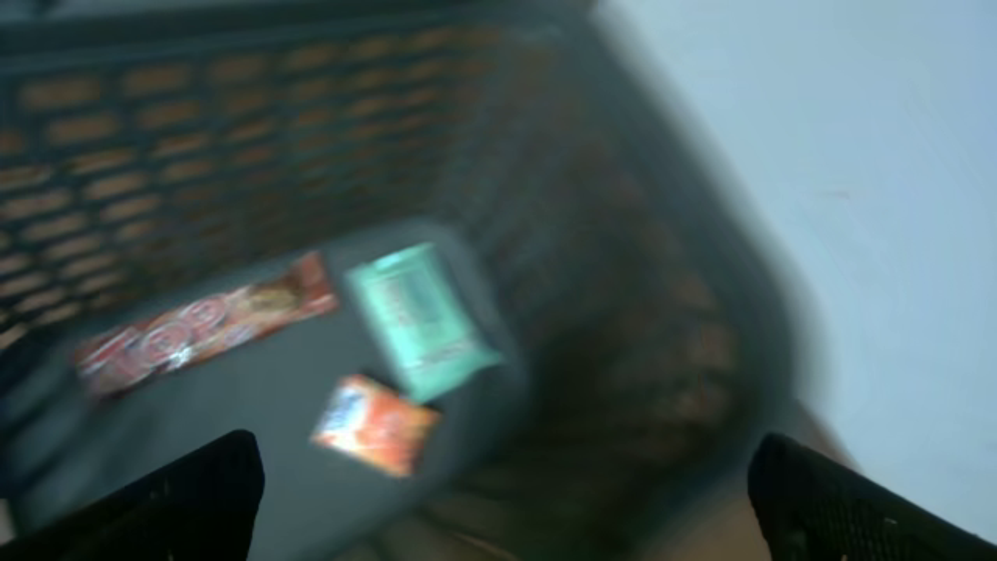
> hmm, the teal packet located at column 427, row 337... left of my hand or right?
Left, as far as I can tell.
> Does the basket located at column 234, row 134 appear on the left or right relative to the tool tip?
Left, I think.
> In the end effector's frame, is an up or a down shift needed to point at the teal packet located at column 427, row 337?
Move the gripper down.
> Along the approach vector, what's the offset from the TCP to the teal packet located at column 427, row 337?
It's 28.5 cm.
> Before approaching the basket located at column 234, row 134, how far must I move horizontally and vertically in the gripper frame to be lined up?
The gripper should go 15.5 cm to the left and 2.0 cm up.
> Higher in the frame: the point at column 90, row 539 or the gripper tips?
The gripper tips are higher in the frame.
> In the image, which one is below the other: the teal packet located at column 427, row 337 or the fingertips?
The fingertips appear below the teal packet located at column 427, row 337 in the image.
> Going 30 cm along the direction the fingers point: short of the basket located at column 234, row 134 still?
No.
